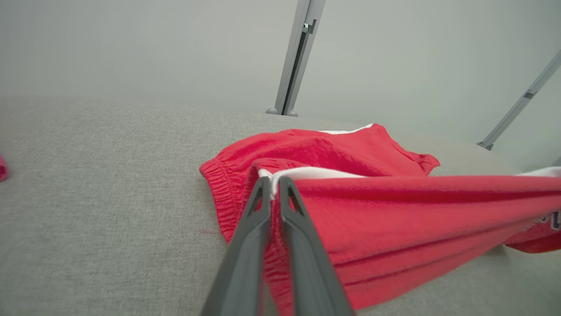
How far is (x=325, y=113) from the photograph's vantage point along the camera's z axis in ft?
2.47

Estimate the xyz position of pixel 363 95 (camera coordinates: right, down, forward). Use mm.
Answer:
(284, -246, 730)

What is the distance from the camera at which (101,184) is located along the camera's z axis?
0.18 m

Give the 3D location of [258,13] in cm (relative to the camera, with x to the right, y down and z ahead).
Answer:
(-5.5, -38.5, 53.1)

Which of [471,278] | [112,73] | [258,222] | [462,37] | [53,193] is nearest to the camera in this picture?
[258,222]

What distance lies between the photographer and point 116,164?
20.0cm

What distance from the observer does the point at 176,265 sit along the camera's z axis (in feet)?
0.47

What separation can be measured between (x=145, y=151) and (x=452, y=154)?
1.674 ft

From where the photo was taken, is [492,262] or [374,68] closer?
[492,262]

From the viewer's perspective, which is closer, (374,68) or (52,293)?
(52,293)

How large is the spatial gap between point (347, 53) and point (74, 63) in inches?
28.84

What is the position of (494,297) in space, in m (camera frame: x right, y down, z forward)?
(0.189, 0.115, 0.178)

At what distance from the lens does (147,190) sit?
18.3 centimetres

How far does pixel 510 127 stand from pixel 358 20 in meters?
0.91

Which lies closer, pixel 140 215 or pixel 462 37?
pixel 140 215

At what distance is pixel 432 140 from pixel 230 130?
424 millimetres

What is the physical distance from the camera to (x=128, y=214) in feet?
0.53

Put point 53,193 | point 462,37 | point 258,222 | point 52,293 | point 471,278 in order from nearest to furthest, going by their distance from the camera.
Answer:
point 258,222
point 52,293
point 53,193
point 471,278
point 462,37

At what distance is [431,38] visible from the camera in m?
0.64

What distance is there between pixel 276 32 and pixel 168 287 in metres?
0.62

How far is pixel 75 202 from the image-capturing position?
0.16 m

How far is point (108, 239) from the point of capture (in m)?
0.14

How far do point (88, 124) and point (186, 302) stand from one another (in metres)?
0.24
